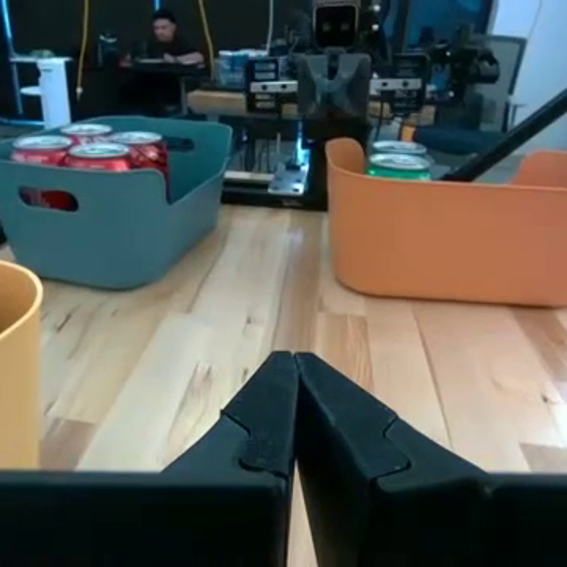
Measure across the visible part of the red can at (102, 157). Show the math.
Physical size ≈ 5.6 cm
Edge pixels: (66, 157), (129, 157)
Size in pixels = 129 − 66 = 63 px
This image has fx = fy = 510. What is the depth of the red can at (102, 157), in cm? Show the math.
Depth = focal length × physical size / size in pixels = 510 × 5.6 / 63 = 45.3 cm
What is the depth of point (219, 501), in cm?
3.5
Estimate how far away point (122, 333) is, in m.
0.410
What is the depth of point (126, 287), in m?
0.472
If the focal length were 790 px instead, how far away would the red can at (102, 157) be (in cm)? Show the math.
Depth = focal length × physical size / size in pixels = 790 × 5.6 / 63 = 70.2 cm
